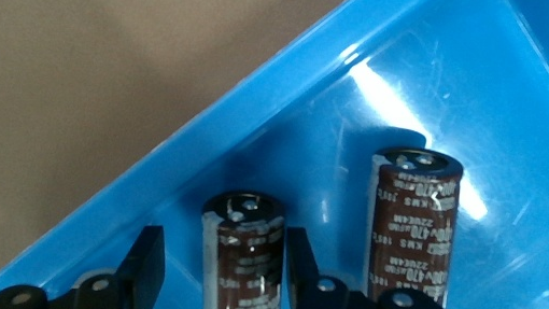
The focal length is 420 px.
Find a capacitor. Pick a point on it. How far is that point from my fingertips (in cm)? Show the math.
Where the fingertips would meet: pixel (223, 263), depth ≈ 16.4 cm
Capacitor: pixel (242, 222), depth ≈ 13.9 cm
Forward = object depth − fingertip depth = 13.9 − 16.4 = -2.5 cm
Right of the fingertips ≈ 0.8 cm
Down from the fingertips ≈ -2.3 cm
Distance = √(forward² + right² + down²) = √((-2.5)² + 0.8² + (-2.3)²) = 3.5 cm
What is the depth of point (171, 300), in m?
0.176
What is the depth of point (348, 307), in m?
0.109
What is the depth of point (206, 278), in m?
0.148
